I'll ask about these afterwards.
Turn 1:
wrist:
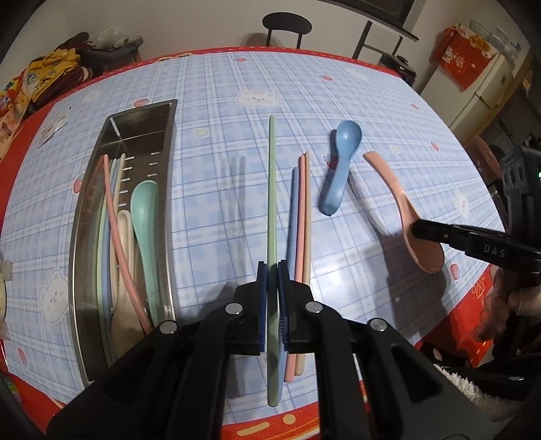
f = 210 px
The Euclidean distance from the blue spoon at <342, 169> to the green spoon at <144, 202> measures 8 inches.
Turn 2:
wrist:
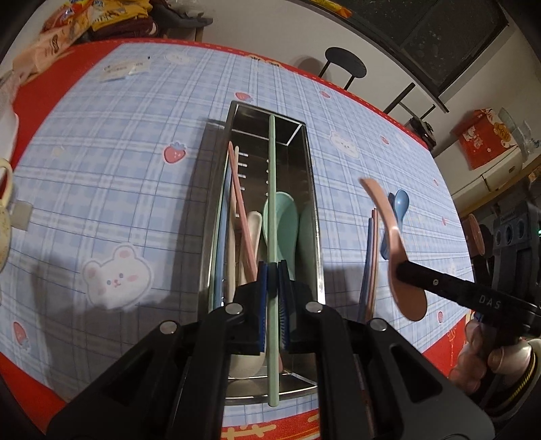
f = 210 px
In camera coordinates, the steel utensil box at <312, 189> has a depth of 8 inches.
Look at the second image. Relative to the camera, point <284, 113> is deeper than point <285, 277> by 8 inches.
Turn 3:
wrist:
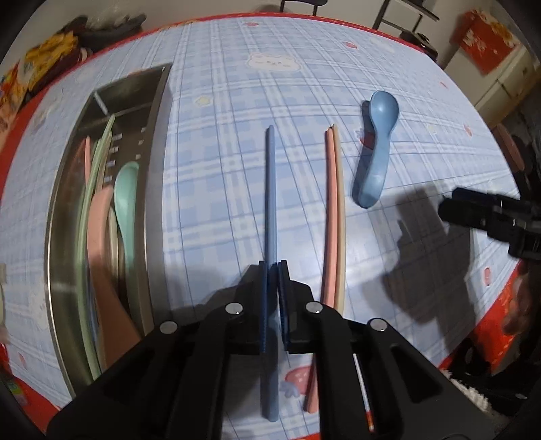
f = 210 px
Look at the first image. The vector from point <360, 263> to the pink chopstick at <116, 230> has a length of 9 inches.
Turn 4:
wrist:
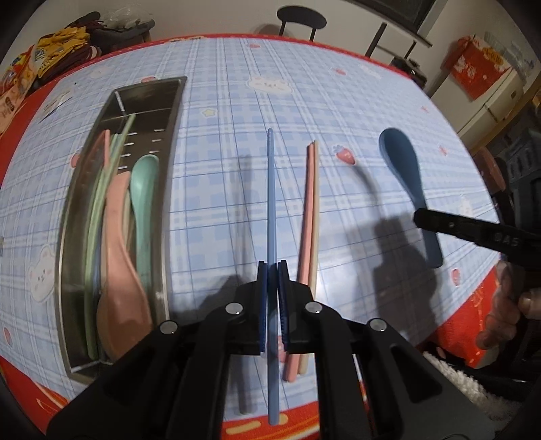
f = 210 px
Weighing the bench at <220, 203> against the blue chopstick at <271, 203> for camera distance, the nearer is the blue chopstick.
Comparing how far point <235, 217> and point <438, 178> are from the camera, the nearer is point <235, 217>.
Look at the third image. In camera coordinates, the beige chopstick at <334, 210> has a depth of 6 inches.
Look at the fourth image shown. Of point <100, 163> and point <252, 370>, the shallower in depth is point <252, 370>.
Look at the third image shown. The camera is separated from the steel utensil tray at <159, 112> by 5 inches.
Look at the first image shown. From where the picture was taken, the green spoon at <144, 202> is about 6 inches away.
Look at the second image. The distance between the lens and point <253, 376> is 5 inches.
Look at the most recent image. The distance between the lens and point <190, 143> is 8 inches.
